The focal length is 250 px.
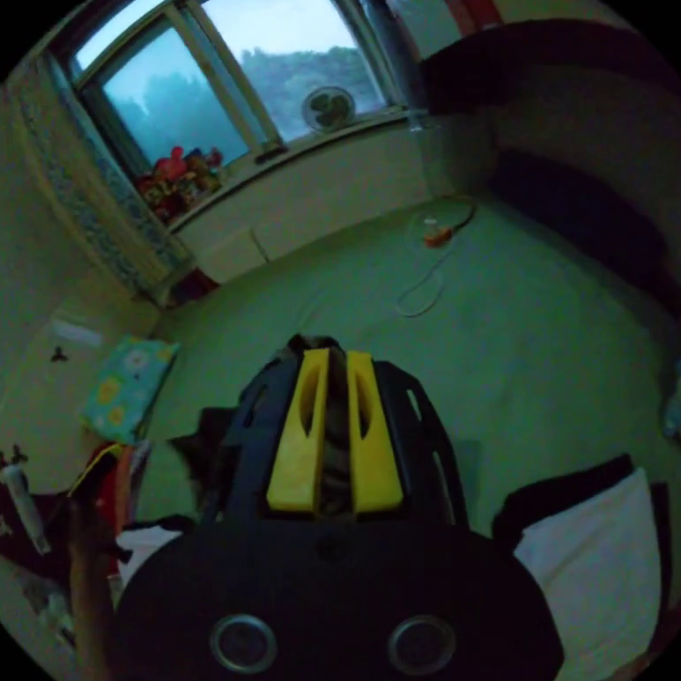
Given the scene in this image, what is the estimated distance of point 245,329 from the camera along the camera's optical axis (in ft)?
3.346

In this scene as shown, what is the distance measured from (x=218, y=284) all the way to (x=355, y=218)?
1022 mm

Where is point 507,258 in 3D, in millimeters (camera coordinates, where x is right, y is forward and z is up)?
(539, 680, 275)

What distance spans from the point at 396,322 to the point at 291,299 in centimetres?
51.5

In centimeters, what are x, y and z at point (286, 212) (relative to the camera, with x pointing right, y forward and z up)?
(-31.4, 135.5, 75.7)

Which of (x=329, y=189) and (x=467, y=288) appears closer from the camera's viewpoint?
(x=467, y=288)

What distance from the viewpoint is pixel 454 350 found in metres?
0.546

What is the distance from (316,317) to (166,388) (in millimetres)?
821

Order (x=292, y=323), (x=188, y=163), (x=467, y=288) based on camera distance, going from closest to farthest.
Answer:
(x=467, y=288), (x=292, y=323), (x=188, y=163)

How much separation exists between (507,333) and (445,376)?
0.191 m

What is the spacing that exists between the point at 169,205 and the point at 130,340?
2.992ft

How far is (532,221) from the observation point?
764 mm

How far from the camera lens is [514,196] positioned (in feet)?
3.040

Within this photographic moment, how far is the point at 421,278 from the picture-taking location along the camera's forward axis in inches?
30.50

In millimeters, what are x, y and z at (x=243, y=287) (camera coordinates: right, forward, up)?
(-560, 1371, 313)

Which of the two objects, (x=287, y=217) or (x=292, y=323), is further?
(x=287, y=217)

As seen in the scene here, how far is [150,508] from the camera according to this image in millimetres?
554

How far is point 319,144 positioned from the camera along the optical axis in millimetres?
1115

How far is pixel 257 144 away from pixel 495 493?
186.3 cm

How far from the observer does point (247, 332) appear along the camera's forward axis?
99.3 centimetres

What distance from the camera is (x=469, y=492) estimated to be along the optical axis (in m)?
0.332

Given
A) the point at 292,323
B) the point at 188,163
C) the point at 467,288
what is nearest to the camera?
the point at 467,288
